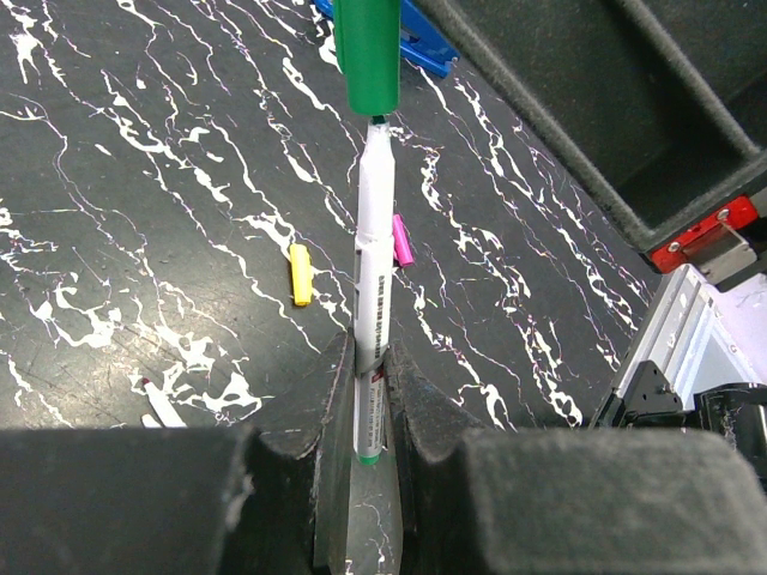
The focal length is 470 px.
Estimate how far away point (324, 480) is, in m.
0.072
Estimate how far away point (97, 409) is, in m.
0.249
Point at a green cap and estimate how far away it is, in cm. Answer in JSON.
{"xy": [366, 23], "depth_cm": 8.6}
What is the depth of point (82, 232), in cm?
27.1
